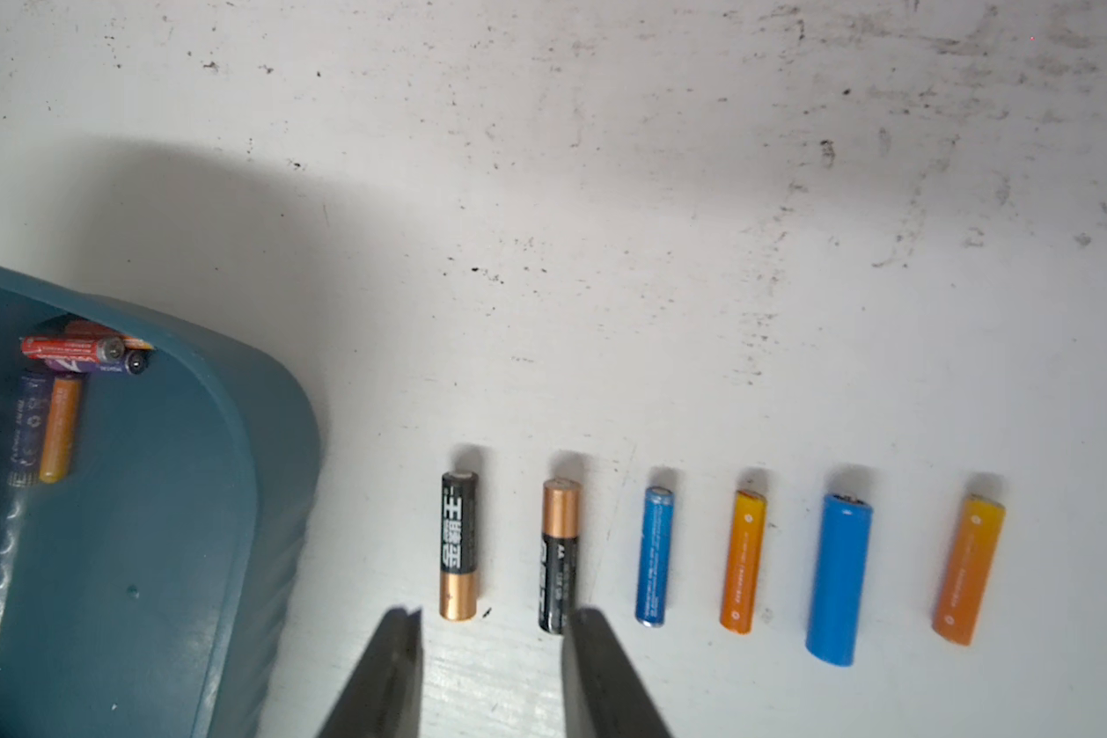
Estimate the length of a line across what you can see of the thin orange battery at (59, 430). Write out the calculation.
Physical size ≈ 4.4 cm
Edge pixels: (51, 482), (68, 375)
Size in pixels = √((68 - 51)² + (482 - 375)²) = 108 px
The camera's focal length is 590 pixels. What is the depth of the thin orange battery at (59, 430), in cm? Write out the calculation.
Depth = focal length × physical size / size in pixels = 590 × 4.4 / 108 = 24.0 cm
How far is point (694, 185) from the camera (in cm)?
21.3
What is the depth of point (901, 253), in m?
0.20
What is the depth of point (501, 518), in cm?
22.5
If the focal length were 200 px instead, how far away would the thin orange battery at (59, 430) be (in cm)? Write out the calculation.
Depth = focal length × physical size / size in pixels = 200 × 4.4 / 108 = 8.1 cm
